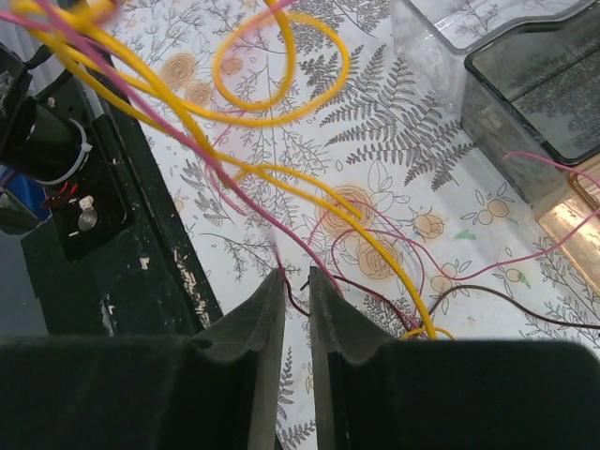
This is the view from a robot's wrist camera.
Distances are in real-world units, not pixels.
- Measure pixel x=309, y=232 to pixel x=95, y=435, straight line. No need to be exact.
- 24 cm
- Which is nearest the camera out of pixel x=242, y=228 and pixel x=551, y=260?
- Pixel x=551, y=260
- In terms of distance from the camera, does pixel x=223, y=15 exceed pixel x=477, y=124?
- Yes
